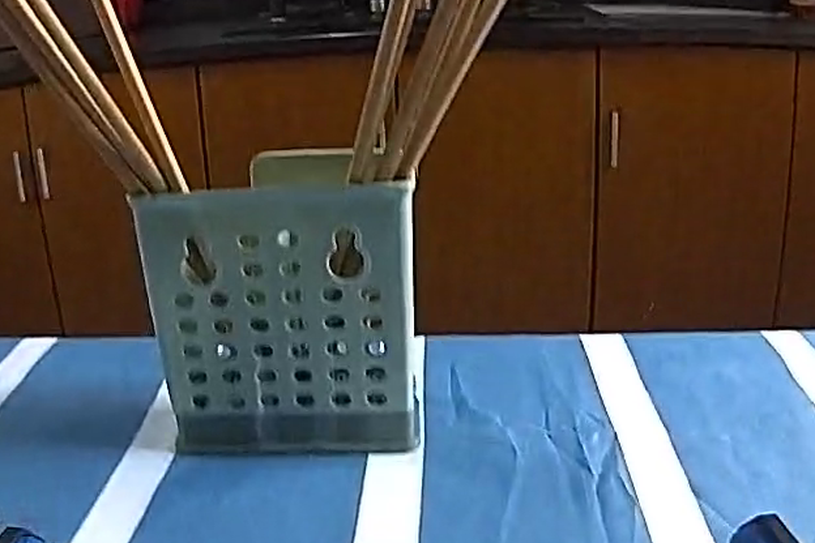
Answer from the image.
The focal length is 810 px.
The perforated green holder at (289, 349) is roughly 0.130 meters across.
